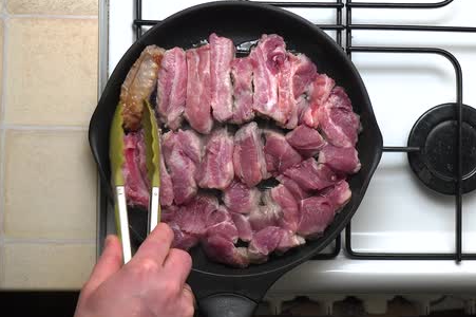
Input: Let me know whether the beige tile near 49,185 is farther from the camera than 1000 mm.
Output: no
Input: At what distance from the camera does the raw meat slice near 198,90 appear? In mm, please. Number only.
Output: 795
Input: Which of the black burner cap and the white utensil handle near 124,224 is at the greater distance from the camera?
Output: black burner cap
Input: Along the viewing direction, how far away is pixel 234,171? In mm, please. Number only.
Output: 801
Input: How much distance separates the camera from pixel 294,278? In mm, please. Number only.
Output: 829
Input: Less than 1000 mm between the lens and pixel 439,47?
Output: yes
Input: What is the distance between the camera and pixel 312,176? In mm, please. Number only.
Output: 797
